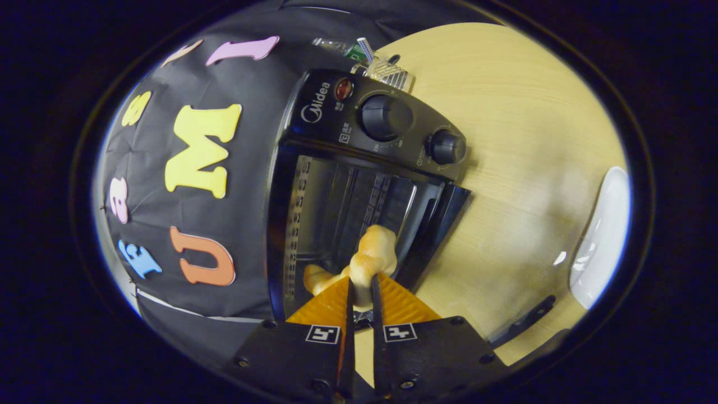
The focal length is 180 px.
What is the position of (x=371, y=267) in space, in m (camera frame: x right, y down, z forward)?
(0.008, 0.052, 0.128)

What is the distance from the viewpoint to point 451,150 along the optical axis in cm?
14.1

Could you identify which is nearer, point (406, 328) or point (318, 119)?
point (406, 328)

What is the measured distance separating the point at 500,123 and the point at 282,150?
236 mm

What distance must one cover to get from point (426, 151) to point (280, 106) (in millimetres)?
563

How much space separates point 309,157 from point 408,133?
8.2cm

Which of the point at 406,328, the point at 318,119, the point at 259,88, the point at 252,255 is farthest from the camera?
the point at 252,255

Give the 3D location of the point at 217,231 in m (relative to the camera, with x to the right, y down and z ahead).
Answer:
(-0.507, 0.102, 0.488)

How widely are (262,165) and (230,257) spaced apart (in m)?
0.410

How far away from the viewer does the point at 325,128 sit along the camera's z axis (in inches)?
3.96

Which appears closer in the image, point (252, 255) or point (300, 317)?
point (300, 317)

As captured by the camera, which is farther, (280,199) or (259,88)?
(259,88)

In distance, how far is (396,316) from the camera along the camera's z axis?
7.8 cm

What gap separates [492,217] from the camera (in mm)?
163

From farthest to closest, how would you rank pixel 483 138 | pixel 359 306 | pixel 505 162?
pixel 483 138, pixel 505 162, pixel 359 306

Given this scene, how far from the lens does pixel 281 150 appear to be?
94 millimetres

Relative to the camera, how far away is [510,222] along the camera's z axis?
0.468 ft

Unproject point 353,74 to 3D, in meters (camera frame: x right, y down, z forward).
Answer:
(-0.005, -0.102, 0.092)

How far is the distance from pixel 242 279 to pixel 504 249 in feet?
2.599

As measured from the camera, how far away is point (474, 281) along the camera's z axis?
0.167 metres

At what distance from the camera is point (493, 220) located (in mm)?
161

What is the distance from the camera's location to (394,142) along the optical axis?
0.129 meters

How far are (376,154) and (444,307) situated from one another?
235 mm
